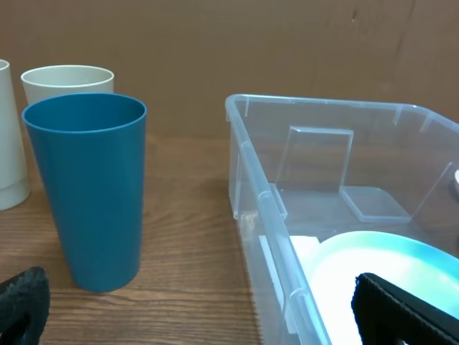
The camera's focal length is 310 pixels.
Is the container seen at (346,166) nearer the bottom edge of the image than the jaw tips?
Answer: No.
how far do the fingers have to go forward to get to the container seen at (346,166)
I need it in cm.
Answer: I'd say 34.6 cm.
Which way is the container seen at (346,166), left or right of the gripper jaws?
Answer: The container seen at (346,166)? right.
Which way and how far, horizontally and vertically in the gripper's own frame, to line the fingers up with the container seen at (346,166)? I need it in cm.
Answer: It's 21.1 cm to the right and 12.0 cm down.
